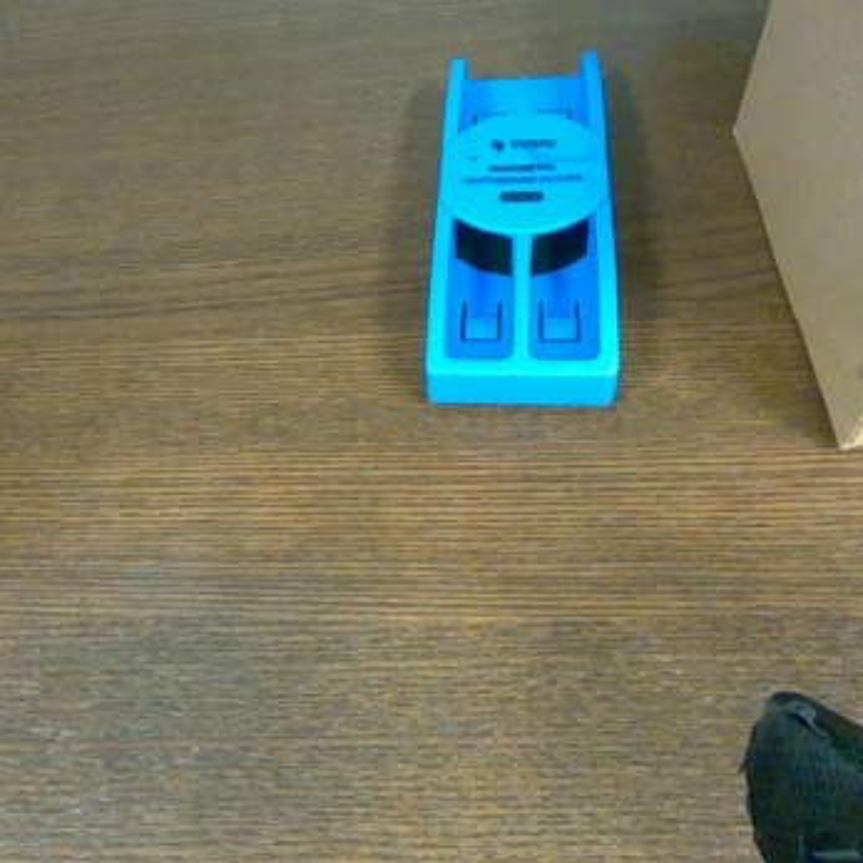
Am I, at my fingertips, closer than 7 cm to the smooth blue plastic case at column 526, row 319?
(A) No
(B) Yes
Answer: A
